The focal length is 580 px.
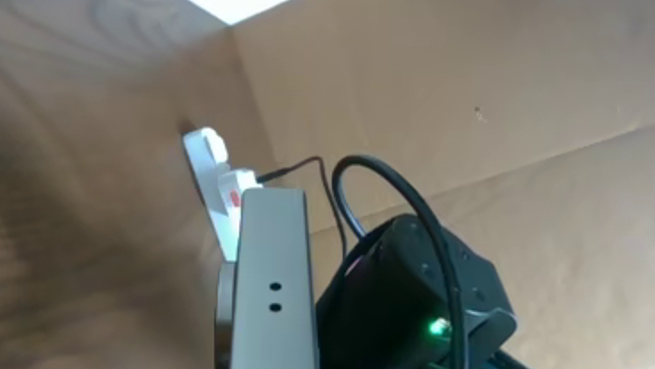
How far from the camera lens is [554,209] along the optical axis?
1023mm

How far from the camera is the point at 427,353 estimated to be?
23.9cm

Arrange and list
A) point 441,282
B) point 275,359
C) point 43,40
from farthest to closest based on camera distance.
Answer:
point 43,40 > point 441,282 > point 275,359

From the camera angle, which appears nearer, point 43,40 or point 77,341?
point 77,341

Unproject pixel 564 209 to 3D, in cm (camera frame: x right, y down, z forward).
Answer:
(40.1, 4.5, 102.0)

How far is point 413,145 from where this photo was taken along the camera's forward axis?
1.053 m

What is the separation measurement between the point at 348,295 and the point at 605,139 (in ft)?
2.913

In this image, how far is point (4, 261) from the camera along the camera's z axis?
0.309 meters

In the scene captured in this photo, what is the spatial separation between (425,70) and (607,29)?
0.295 metres

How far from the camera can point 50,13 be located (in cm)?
45.5

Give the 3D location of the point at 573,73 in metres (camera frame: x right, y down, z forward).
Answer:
(0.406, -0.181, 1.012)

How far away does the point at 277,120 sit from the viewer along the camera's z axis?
1082 millimetres

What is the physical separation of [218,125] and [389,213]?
398mm

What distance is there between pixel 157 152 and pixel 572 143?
28.68 inches

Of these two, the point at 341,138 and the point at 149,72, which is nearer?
the point at 149,72

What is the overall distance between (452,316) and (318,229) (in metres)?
0.860

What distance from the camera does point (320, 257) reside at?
1096mm

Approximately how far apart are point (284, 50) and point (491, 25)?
0.359m

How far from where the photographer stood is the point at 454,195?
104.6 centimetres

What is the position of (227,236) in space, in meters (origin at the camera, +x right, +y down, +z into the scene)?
(-0.115, 0.059, 0.653)

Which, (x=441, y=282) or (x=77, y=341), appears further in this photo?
(x=77, y=341)

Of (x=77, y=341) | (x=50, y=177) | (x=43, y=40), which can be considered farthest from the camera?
(x=43, y=40)

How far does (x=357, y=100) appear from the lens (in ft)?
3.488
